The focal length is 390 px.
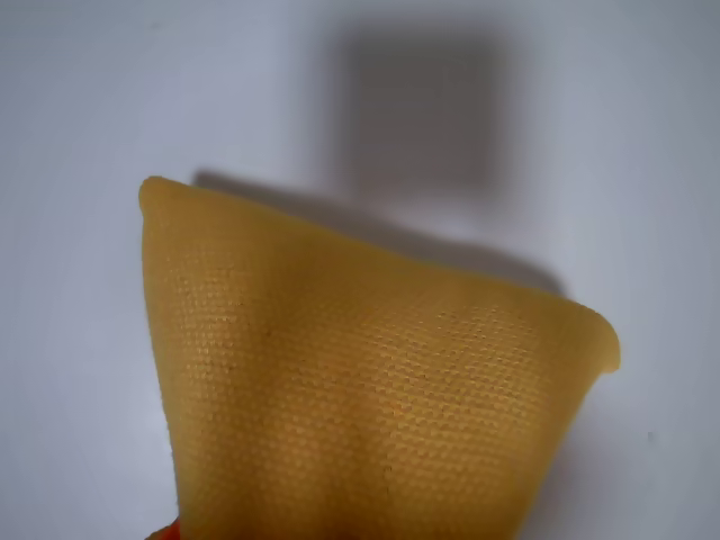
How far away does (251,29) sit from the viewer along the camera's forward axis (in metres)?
0.087

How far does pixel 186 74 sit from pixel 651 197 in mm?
119

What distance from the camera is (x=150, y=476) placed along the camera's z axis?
0.092 metres

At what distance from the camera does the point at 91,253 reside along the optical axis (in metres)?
0.086

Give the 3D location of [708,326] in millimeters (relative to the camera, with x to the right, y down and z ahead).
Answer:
(98, 14, 108)

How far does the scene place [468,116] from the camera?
0.315ft

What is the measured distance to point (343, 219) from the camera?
0.094 m

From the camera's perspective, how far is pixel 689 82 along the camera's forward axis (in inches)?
4.01

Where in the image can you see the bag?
(372, 404)

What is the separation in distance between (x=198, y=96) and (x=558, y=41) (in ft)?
0.288

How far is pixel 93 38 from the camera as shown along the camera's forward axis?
3.27 inches

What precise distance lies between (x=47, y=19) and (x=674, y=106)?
0.497 feet

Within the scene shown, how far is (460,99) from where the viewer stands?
0.095m

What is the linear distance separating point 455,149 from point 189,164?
0.204 ft

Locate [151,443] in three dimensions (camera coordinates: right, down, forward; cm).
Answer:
(-4.8, 3.9, 9.1)
